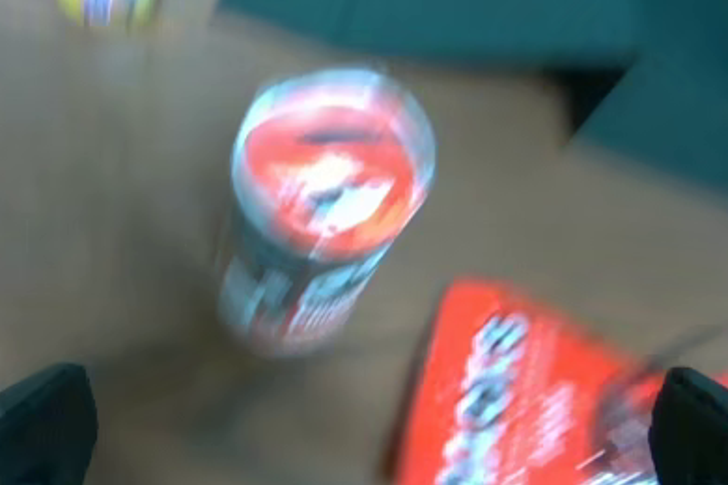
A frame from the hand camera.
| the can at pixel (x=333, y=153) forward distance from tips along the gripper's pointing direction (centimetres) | 13.0 |
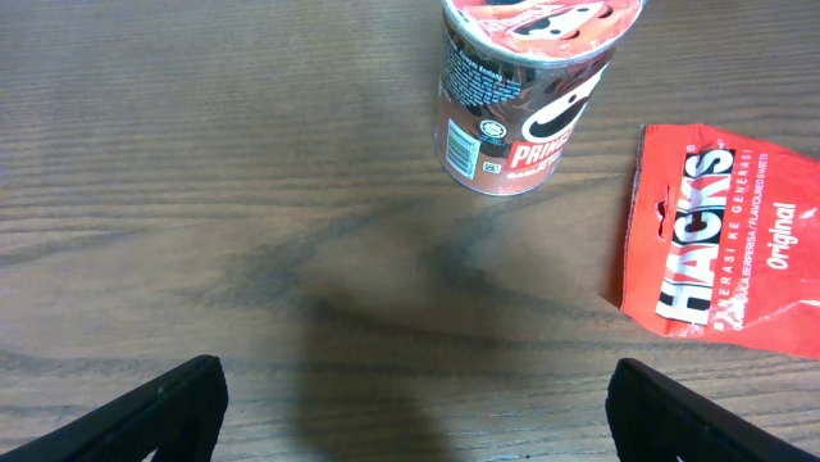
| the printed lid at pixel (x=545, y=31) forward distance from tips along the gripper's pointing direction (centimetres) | 7.2 |
